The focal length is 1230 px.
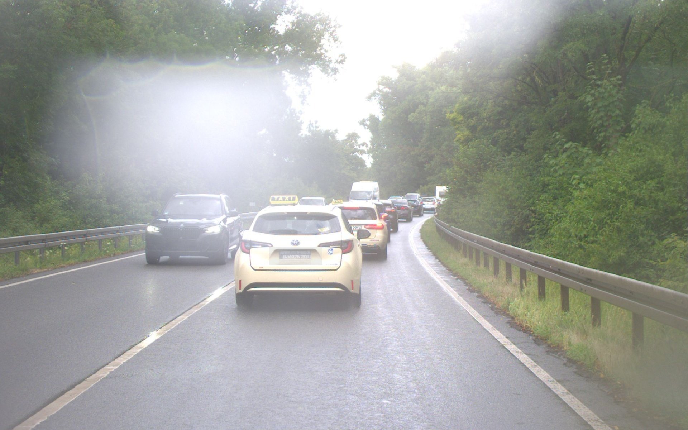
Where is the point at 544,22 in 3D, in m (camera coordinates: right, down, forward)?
(5.04, -4.65, 30.48)

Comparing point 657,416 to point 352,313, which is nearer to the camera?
point 657,416

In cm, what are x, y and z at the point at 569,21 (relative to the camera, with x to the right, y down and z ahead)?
(561, -463, 3029)

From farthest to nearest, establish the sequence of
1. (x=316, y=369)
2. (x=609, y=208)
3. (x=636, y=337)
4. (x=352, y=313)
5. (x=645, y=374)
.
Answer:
(x=609, y=208) > (x=352, y=313) > (x=636, y=337) > (x=316, y=369) > (x=645, y=374)

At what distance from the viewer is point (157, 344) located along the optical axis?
12799 millimetres

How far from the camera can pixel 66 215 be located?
34169 mm

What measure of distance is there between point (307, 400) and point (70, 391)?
77.4 inches

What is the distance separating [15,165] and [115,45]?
16.8ft

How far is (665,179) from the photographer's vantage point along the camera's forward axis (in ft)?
71.9

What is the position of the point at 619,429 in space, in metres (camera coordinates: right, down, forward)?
(1.89, 1.47, 8.34)

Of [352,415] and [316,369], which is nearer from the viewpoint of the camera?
[352,415]

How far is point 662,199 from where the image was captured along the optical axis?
66.2 feet

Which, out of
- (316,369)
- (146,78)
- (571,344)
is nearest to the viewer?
(316,369)

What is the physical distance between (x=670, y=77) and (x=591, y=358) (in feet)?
82.9

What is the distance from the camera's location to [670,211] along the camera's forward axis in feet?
66.9

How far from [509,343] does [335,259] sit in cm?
363

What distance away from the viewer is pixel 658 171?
2199cm

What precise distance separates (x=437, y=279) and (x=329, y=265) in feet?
25.9

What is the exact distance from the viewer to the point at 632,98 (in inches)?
1302

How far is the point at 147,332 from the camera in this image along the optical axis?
46.5 feet

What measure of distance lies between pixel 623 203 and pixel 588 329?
26.0 feet

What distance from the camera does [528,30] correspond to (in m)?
30.4

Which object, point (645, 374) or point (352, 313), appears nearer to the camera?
point (645, 374)
